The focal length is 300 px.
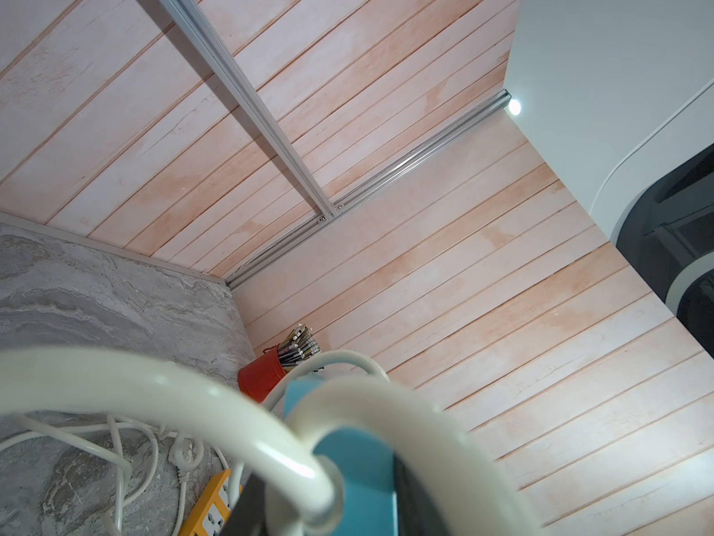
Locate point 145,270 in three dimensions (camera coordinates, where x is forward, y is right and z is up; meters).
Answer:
(0.593, -0.433, -0.006)

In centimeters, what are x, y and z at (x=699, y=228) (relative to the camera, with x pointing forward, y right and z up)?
(214.8, 231.3, 25.0)

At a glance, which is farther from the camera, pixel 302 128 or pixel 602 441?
pixel 602 441

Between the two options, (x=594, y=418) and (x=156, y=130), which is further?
(x=594, y=418)

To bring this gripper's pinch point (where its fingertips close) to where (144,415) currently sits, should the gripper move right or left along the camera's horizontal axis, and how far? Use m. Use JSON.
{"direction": "left", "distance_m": 0.028}

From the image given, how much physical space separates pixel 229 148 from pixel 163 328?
0.346 meters

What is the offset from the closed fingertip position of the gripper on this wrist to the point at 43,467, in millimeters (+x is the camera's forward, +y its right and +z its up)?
(211, -337, -150)

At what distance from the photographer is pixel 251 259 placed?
2.968 feet

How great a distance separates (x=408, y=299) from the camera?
2.729 feet

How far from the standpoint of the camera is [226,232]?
29.21 inches

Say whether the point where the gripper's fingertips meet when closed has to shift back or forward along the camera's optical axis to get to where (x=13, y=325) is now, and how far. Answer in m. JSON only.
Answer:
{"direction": "forward", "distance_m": 0.250}

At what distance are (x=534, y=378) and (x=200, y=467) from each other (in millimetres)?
732

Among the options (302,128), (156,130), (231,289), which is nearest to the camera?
(156,130)

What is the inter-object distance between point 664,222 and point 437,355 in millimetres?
2566

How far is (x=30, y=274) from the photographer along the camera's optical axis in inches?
15.34

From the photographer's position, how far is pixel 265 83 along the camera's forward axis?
0.498 metres

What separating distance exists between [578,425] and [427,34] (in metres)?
0.839

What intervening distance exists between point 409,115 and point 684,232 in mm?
2649

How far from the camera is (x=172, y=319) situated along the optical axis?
592 mm

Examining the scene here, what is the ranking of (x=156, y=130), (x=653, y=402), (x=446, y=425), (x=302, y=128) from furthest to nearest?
(x=653, y=402), (x=302, y=128), (x=156, y=130), (x=446, y=425)

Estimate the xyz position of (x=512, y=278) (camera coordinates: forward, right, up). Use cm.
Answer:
(78.9, 39.6, -2.5)

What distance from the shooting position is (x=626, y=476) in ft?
2.134

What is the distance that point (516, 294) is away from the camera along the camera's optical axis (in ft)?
2.559

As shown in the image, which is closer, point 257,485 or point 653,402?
point 257,485

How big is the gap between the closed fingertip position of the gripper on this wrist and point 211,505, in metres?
0.483

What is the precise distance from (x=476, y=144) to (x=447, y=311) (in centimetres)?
44.2

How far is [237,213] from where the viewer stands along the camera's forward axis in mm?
710
